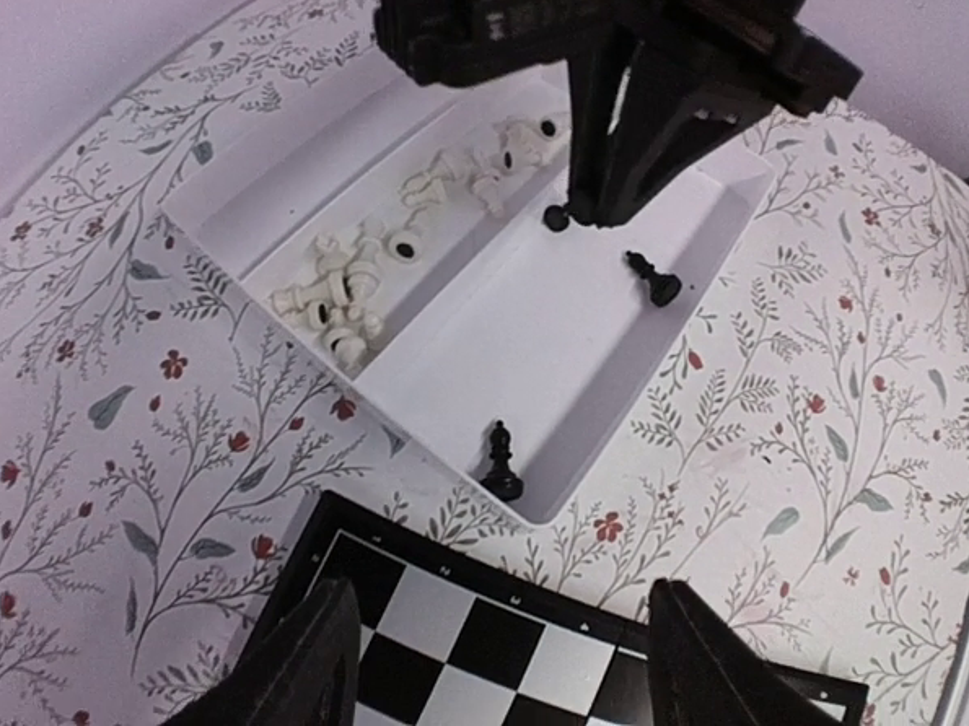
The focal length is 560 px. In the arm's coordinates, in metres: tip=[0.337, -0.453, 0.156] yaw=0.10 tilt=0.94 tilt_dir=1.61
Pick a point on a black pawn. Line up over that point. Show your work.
Black pawn: at (663, 285)
Spot straight below the gripper: (477, 604)
Gap right in the image ≈ 0.098 m
Gap up in the image ≈ 0.161 m
Image right, in the arm's axes = (cos(yaw), sin(yaw)) = (cos(0.10), sin(0.10)) = (0.995, 0.100)
Image up, in the arm's axes = (-sin(yaw), cos(yaw)) = (-0.100, 0.995)
Move = gap right × image right + gap up × image up = 0.098 × (0.995, 0.100) + 0.161 × (-0.100, 0.995) = (0.081, 0.170) m
Goal = tip + move = (0.337, -0.453) + (0.081, 0.170) = (0.418, -0.283) m
Distance to move = √(0.081² + 0.170²) = 0.188 m
Already lined up (within 0.02 m)? 0.188 ≥ 0.02, so no
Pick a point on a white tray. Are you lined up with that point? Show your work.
White tray: at (523, 326)
Spot straight below the gripper: (477, 604)
Gap right in the image ≈ 0.022 m
Gap up in the image ≈ 0.138 m
Image right, in the arm's axes = (cos(yaw), sin(yaw)) = (cos(0.10), sin(0.10)) = (0.995, 0.100)
Image up, in the arm's axes = (-sin(yaw), cos(yaw)) = (-0.100, 0.995)
Move = gap right × image right + gap up × image up = 0.022 × (0.995, 0.100) + 0.138 × (-0.100, 0.995) = (0.008, 0.140) m
Goal = tip + move = (0.337, -0.453) + (0.008, 0.140) = (0.345, -0.313) m
Distance to move = √(0.008² + 0.140²) = 0.140 m
Lined up (within 0.02 m)? 0.140 ≥ 0.02, so no
